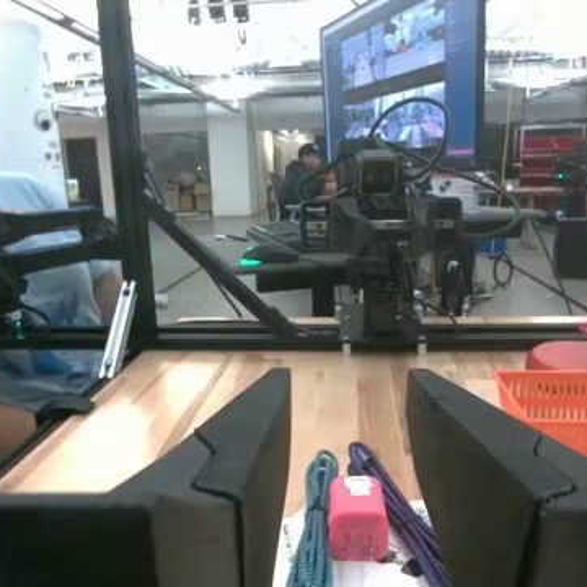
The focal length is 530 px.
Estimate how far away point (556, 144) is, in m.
4.064
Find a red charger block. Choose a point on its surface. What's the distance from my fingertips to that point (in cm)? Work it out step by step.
Where the fingertips would meet: pixel (353, 387), depth ≈ 10.9 cm
Red charger block: pixel (357, 522), depth ≈ 30.8 cm
Ahead = object depth − fingertip depth = 30.8 − 10.9 = 19.9 cm
Right of the fingertips ≈ 2.2 cm
Down from the fingertips ≈ 11.3 cm
Straight-line distance = √(ahead² + right² + down²) = √(19.9² + 2.2² + 11.3²) = 23.0 cm
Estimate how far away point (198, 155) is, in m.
4.080
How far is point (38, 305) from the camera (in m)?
0.872
